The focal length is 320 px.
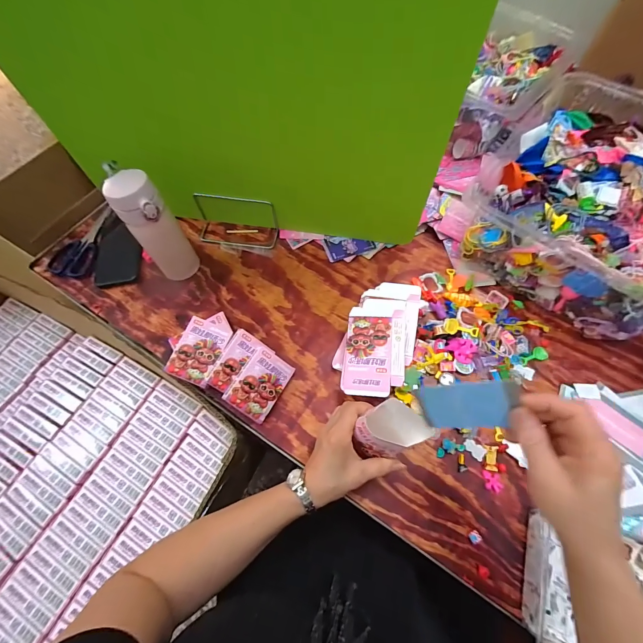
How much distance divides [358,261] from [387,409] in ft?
1.038

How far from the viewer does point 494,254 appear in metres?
0.539

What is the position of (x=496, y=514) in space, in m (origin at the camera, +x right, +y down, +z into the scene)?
(0.229, 0.252, 0.417)

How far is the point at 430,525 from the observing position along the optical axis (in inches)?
16.27

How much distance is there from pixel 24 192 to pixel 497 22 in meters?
1.362

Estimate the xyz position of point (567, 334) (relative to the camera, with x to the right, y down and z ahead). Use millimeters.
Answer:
(401, 21, 520)

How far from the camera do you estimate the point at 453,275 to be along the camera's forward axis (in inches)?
22.62

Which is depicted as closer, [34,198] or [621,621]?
[621,621]

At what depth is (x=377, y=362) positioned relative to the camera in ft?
1.515

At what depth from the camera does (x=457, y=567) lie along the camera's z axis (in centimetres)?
39.3

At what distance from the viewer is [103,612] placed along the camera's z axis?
286 millimetres

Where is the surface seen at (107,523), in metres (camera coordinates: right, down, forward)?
(-0.315, 0.297, 0.468)

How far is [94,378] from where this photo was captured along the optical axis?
563mm

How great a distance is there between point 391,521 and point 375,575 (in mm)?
86

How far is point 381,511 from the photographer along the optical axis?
0.422 meters

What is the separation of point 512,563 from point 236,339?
1.511 feet

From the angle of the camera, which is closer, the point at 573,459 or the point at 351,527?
the point at 573,459

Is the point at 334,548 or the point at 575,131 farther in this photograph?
the point at 575,131

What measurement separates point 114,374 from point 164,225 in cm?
28.5

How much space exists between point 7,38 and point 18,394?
58.3 cm

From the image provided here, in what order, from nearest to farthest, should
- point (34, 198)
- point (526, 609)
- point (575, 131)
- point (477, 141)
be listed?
1. point (526, 609)
2. point (575, 131)
3. point (477, 141)
4. point (34, 198)

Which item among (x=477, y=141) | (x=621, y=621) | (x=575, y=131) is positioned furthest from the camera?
(x=477, y=141)

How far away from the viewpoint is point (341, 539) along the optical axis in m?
0.441
